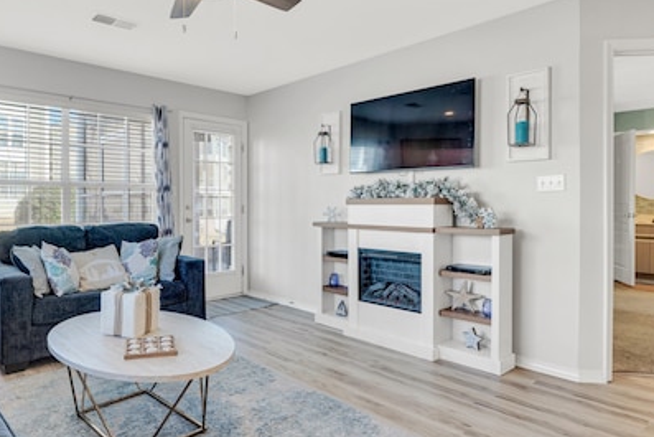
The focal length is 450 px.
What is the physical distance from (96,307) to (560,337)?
3363 millimetres

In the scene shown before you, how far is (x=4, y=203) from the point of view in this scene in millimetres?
3634

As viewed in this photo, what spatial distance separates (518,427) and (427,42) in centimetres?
298

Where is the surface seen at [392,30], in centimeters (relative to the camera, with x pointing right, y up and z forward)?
(50, 152, 373)

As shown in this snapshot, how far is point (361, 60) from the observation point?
447 centimetres

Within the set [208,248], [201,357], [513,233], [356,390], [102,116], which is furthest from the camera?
[208,248]

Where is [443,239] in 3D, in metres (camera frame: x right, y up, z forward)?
(0.88, -0.17, 3.74)

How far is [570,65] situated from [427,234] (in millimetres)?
1482

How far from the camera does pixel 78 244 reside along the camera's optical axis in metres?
3.69

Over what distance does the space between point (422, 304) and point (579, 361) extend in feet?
3.40

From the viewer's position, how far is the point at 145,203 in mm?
4666

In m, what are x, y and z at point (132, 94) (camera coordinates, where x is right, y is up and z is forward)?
(-2.08, 1.32, 4.49)

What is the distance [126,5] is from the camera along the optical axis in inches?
115

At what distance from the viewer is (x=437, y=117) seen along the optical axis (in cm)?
391

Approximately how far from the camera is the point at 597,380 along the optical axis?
10.9 feet

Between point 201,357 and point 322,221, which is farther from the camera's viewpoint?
point 322,221

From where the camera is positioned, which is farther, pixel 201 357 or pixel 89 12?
pixel 89 12

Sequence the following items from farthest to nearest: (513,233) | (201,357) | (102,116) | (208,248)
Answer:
(208,248) → (102,116) → (513,233) → (201,357)

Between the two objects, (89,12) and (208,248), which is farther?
(208,248)

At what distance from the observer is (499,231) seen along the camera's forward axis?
3.38 metres

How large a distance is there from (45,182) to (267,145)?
8.30ft

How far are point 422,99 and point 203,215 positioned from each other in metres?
2.78

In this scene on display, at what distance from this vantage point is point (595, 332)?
10.9ft
